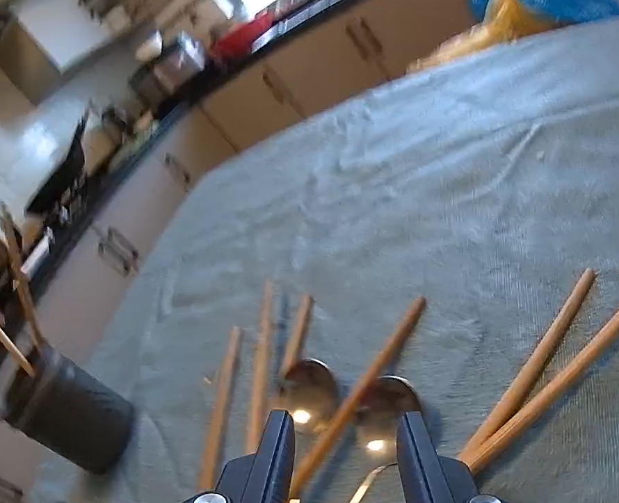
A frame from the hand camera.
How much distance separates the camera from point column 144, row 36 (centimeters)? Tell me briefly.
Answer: In camera coordinates, point column 144, row 36 has a depth of 202.6 centimeters.
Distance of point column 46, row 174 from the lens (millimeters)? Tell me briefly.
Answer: Point column 46, row 174 is at a depth of 1578 millimeters.
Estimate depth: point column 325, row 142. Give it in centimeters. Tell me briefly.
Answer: Relative to the camera, point column 325, row 142 sits at a depth of 48.4 centimeters.
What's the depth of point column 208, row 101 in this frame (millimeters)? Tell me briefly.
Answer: From where the picture was taken, point column 208, row 101 is about 1649 millimeters away.
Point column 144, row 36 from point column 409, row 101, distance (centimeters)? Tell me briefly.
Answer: The 3D distance between point column 144, row 36 and point column 409, row 101 comes to 215.6 centimeters.
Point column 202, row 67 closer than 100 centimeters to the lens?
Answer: no
